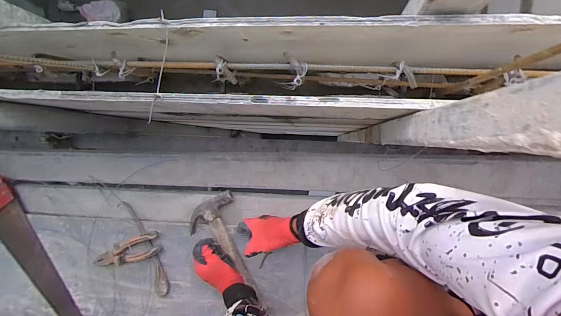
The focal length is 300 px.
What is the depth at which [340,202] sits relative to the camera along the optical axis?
437 mm

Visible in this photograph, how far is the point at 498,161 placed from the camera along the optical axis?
60.8 cm

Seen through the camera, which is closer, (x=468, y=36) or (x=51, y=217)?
(x=468, y=36)

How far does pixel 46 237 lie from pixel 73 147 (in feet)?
0.854

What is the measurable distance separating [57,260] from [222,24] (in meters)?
0.685

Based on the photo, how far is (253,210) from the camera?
2.307 feet

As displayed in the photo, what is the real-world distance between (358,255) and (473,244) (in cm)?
11.5

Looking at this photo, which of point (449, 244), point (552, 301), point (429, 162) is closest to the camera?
point (552, 301)

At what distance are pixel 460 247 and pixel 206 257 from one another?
1.643ft

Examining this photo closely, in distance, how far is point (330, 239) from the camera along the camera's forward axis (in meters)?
0.452

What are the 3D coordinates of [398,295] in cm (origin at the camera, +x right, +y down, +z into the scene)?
(11.4, 13.3, 29.4)

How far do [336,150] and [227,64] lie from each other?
1.231 feet

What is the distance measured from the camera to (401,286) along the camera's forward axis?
11.68 inches

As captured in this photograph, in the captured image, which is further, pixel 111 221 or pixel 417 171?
pixel 111 221

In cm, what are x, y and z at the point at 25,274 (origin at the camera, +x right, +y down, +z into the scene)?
(-63.1, 28.8, 75.3)

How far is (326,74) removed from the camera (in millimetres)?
655

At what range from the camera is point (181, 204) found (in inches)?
27.98

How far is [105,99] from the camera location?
0.467 metres

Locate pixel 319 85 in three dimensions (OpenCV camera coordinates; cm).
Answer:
(8.5, -15.9, 66.5)

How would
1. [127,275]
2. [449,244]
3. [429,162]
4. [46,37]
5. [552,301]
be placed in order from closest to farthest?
[552,301] < [449,244] < [46,37] < [429,162] < [127,275]

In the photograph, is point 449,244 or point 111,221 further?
point 111,221

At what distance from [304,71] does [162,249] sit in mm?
512

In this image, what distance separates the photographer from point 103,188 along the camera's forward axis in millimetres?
730
